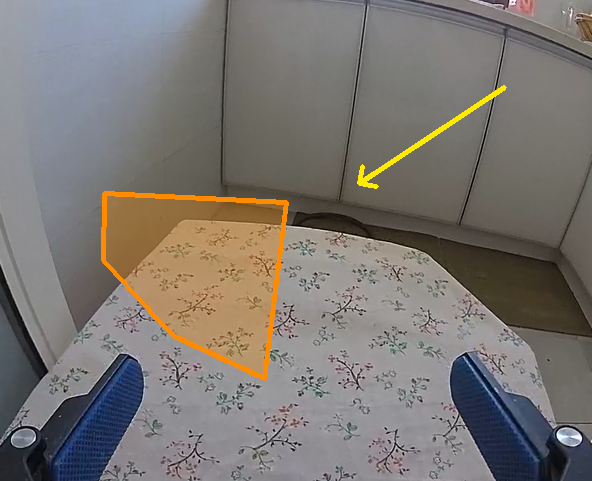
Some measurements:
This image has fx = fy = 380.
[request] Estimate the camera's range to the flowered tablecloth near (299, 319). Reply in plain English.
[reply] The camera's distance to the flowered tablecloth near (299, 319) comes out to 486 mm.
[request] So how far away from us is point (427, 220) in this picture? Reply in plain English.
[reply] Point (427, 220) has a depth from the camera of 1187 mm.
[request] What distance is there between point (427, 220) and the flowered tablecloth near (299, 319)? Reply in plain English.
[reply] A straight line from point (427, 220) to the flowered tablecloth near (299, 319) would be 836 mm long.
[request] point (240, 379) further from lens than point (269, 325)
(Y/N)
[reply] N.
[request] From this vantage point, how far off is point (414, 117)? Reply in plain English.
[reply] The z-distance from the camera to point (414, 117) is 1014 mm.
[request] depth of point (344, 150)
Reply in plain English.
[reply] The range from the camera to point (344, 150) is 1113 mm.
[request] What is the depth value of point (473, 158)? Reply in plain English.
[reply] The camera is separated from point (473, 158) by 1033 mm.
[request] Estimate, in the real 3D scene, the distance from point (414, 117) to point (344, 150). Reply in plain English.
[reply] The straight-line distance between point (414, 117) and point (344, 150) is 235 mm.
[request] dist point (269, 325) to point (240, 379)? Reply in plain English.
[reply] The 3D distance between point (269, 325) and point (240, 379) comes to 94 mm.
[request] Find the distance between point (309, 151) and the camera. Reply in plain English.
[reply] The camera's distance to point (309, 151) comes out to 1139 mm.
